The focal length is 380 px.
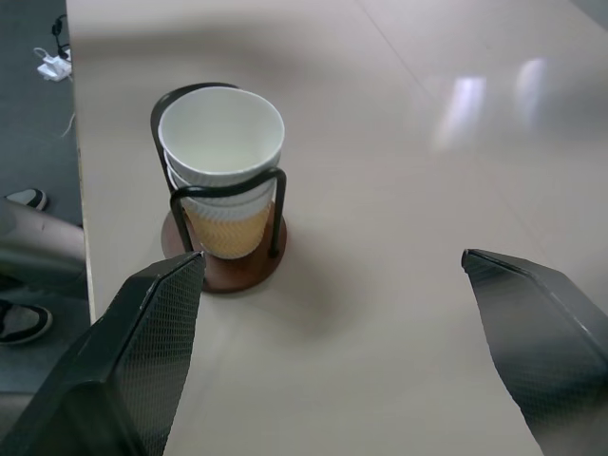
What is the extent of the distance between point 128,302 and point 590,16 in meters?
0.79

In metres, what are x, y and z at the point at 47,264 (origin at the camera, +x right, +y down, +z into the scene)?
(-0.325, 0.048, 0.479)

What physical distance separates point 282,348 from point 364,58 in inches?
14.43

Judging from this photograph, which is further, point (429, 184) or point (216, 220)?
point (429, 184)

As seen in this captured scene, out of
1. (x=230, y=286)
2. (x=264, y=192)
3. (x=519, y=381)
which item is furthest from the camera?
(x=230, y=286)

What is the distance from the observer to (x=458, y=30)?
0.52 meters

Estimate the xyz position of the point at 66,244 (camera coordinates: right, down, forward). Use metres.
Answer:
(-0.310, 0.023, 0.494)

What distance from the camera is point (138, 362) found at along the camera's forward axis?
0.06 m

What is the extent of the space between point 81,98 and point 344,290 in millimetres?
336

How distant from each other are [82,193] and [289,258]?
19.4 centimetres

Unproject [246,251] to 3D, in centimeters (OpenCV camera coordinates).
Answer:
(-4.1, 1.9, 29.7)

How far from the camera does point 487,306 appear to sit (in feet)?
0.30

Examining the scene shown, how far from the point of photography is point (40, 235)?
1.552 ft

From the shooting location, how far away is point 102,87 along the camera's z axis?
40.0cm

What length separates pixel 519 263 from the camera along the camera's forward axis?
0.271 feet

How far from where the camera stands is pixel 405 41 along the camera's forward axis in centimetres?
49.3

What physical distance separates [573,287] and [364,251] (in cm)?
25.1

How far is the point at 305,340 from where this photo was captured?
0.28 meters

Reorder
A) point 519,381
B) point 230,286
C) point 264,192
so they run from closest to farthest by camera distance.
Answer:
point 519,381
point 264,192
point 230,286

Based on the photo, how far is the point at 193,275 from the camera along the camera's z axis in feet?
0.31

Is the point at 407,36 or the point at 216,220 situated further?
the point at 407,36

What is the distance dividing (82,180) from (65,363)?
0.33 metres
